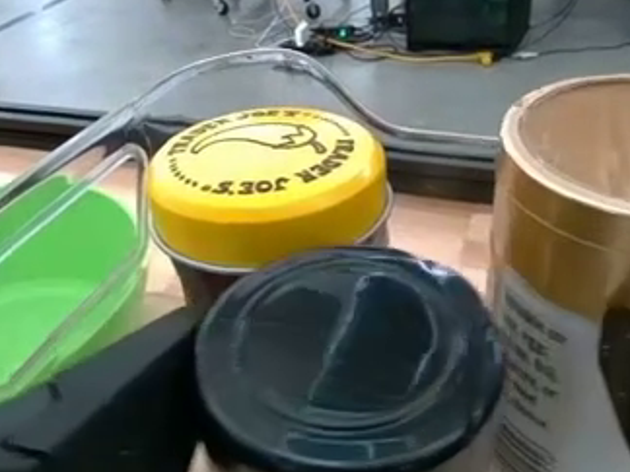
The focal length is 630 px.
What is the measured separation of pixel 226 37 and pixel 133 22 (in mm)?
634

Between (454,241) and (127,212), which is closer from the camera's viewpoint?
(127,212)

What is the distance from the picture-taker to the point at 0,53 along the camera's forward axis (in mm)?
3151

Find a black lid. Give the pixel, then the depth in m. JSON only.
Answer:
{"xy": [345, 381], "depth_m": 0.086}

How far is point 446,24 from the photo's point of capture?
2663 millimetres

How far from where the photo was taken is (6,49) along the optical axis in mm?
3195

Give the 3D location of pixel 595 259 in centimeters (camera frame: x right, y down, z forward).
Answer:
(4.6, 0.4, 10.2)

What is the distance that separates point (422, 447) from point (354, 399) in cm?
1.1

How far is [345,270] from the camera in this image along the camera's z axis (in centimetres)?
10.1

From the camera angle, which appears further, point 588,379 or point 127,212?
point 127,212

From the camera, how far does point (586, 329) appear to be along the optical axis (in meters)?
0.109

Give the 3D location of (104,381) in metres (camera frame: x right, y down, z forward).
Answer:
(-0.025, 0.017, 0.077)

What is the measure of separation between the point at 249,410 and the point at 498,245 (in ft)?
0.206

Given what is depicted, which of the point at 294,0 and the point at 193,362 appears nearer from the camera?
the point at 193,362

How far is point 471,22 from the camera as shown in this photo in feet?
8.592

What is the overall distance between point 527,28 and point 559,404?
285.2 centimetres

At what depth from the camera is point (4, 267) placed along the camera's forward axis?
268mm

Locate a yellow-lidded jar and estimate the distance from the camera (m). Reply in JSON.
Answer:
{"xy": [267, 191], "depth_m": 0.115}

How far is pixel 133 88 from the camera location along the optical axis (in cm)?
268.0
